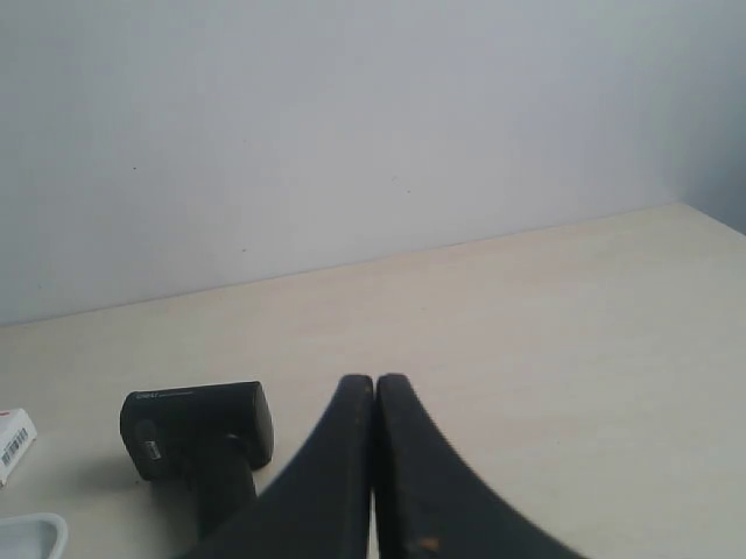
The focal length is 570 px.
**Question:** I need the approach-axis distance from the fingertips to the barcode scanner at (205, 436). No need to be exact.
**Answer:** The barcode scanner at (205, 436) is 22 centimetres ahead.

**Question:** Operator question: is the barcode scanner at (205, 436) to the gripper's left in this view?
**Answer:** Yes

